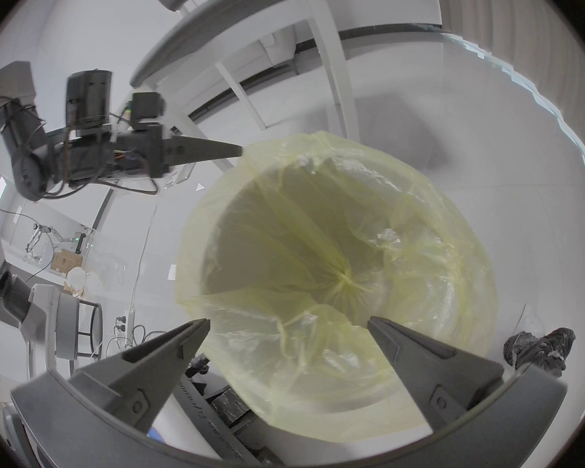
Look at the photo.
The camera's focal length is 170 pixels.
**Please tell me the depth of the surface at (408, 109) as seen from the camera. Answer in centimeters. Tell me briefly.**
From the viewpoint of this photo, the surface at (408, 109) is 43.9 cm away.

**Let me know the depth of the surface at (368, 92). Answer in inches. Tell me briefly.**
Relative to the camera, the surface at (368, 92) sits at a depth of 21.5 in.

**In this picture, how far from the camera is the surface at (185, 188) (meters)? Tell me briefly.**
The camera is separated from the surface at (185, 188) by 0.771 m.

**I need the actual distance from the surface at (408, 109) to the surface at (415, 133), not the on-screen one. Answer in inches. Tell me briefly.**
distance from the surface at (408, 109) to the surface at (415, 133) is roughly 5.6 in

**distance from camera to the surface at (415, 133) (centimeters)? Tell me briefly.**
In this image, the depth of the surface at (415, 133) is roughly 39.4 cm.

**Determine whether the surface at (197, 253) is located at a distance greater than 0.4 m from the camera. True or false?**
False.

